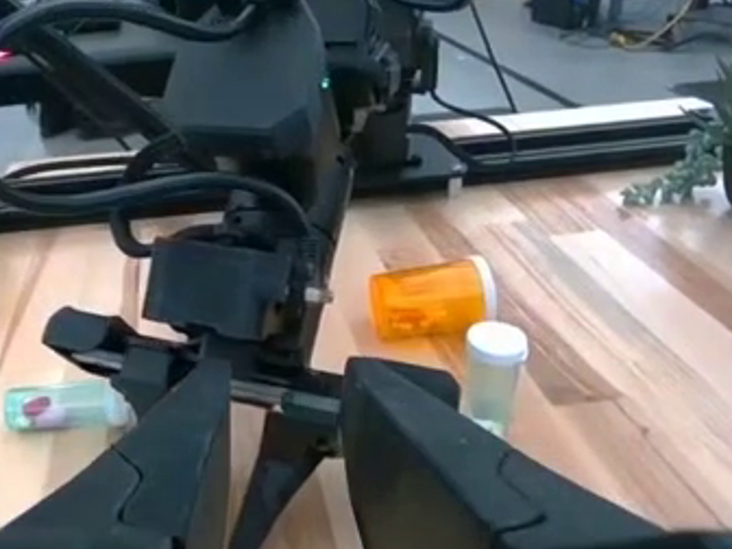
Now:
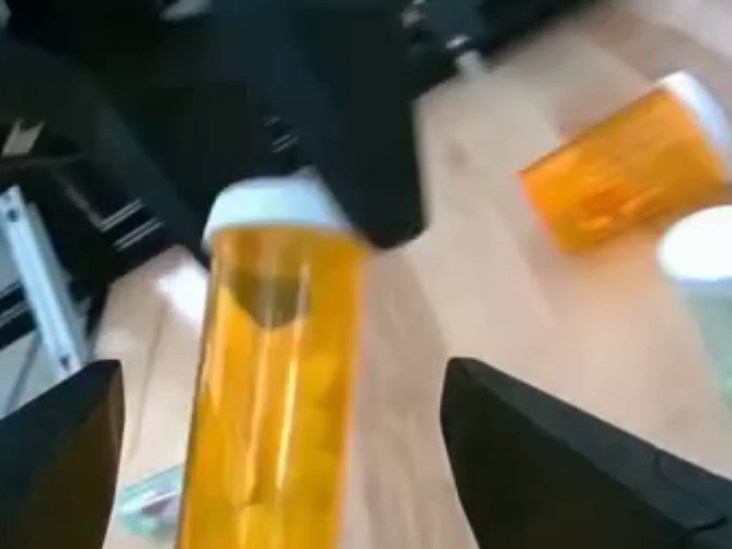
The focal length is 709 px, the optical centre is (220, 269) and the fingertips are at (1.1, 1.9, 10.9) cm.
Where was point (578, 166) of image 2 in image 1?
[408, 286]
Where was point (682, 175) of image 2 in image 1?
[460, 316]
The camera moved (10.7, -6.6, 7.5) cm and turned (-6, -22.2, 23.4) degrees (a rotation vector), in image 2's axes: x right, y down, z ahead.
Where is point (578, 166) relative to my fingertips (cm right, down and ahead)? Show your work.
In image 1: (408, 286)
Lens distortion: small
Without the rotation = (408, 286) rotated by (6, 22.2, -23.4) degrees = (722, 51)
Disparity in x = 722 - 578 = 144 px
Pixels from centre = 722 - 220 = 502 px
Depth = (focal length · move right - pixels from centre · move ahead) / disparity = (709 · 10.7 - 502 · 7.5) / 144 = (7586.3 - 3765) / 144 = 3821.3 / 144 = 26.5 cm
Right of the camera = (x - centre x) · depth / focal length = (578 - 220) · 26.5 / 709 = 13.4 cm
Down from the camera = (y - centre y) · depth / focal length = (166 - 269) · 26.5 / 709 = -3.8 cm
From the fingertips = (right, down, depth) - fingertips = (13.4, -3.8, 26.5) - (1.1, 1.9, 10.9) = (12.3, -5.7, 15.6) cm
Would closing now pinch that exact spot? no
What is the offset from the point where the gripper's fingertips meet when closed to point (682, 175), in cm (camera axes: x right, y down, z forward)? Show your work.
In image 1: (460, 316)
Lens distortion: small
Without the rotation = (460, 316) rotated by (6, 22.2, -23.4) degrees = (810, 54)
Disparity in x = 810 - 682 = 128 px
Pixels from centre = 810 - 220 = 590 px
Depth = (focal length · move right - pixels from centre · move ahead) / disparity = (709 · 10.7 - 590 · 7.5) / 128 = (7586.3 - 4425) / 128 = 3161.3 / 128 = 24.7 cm
Right of the camera = (x - centre x) · depth / focal length = (682 - 220) · 24.7 / 709 = 16.1 cm
Down from the camera = (y - centre y) · depth / focal length = (175 - 269) · 24.7 / 709 = -3.3 cm
From the fingertips = (right, down, depth) - fingertips = (16.1, -3.3, 24.7) - (1.1, 1.9, 10.9) = (15.0, -5.2, 13.8) cm
Would closing now pinch that exact spot? no
